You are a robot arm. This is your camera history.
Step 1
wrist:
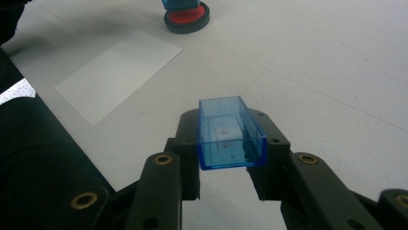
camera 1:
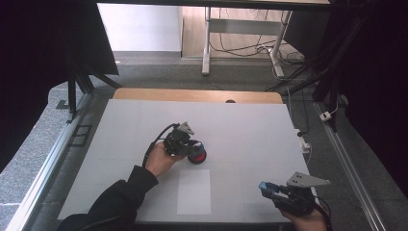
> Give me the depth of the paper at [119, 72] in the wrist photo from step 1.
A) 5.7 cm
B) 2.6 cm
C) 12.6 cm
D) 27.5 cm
D
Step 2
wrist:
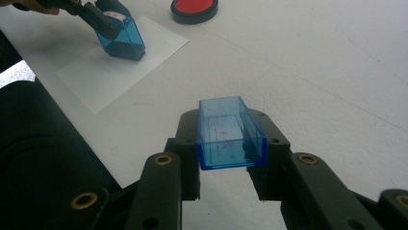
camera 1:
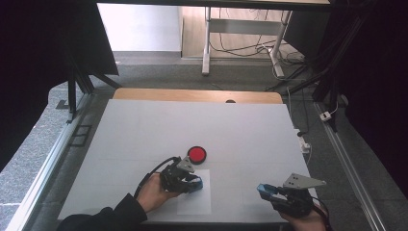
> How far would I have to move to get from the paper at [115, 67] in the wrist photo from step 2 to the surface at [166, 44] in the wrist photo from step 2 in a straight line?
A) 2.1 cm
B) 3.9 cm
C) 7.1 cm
C
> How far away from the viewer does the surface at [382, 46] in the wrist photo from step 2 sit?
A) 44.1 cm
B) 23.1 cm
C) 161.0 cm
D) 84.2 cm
B
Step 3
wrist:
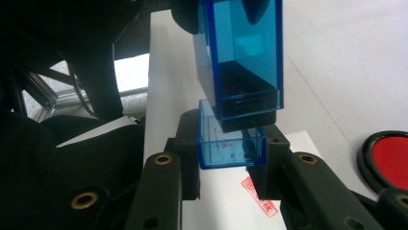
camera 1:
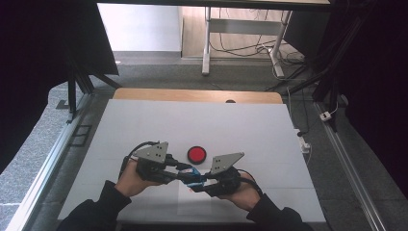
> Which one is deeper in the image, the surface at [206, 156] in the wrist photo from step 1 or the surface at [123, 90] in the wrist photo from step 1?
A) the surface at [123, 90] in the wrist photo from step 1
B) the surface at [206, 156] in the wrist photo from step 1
A
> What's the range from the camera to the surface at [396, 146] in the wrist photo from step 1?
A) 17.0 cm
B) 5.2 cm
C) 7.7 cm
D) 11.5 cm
A
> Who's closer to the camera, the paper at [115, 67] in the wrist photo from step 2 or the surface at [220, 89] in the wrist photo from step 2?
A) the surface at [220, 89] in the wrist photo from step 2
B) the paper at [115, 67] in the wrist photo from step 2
A
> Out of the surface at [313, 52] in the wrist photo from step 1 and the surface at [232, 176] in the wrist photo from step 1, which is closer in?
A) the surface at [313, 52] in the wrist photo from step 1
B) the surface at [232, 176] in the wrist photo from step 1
B
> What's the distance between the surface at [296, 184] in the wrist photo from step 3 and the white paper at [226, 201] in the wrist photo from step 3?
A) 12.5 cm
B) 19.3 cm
A
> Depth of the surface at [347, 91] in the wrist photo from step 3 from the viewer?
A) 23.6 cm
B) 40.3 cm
A
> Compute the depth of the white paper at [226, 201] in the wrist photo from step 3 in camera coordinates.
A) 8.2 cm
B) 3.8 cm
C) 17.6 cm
C
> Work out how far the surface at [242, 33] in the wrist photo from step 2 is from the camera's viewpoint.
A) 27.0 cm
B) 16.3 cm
A
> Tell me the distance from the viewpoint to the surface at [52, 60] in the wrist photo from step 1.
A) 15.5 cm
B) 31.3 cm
B
